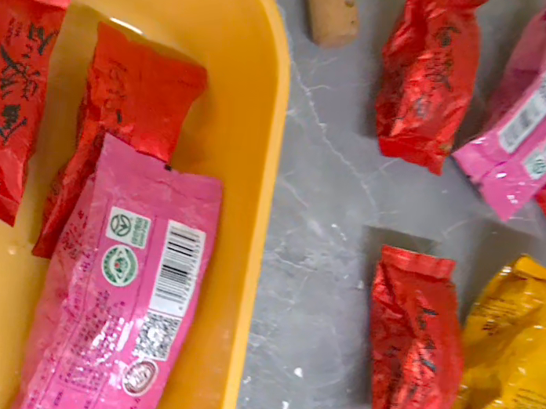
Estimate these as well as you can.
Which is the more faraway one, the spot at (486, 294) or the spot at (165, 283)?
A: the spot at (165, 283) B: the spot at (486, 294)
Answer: B
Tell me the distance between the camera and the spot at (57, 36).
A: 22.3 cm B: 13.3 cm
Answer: A
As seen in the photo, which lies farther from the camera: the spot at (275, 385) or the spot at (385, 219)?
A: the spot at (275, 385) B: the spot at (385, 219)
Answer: B
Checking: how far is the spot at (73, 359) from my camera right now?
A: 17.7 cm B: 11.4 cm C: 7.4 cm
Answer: A
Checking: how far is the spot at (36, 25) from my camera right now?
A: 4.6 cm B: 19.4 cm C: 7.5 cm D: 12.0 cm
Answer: B
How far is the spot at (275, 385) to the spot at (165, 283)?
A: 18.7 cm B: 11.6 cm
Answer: B
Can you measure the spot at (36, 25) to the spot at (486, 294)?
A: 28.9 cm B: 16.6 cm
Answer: A
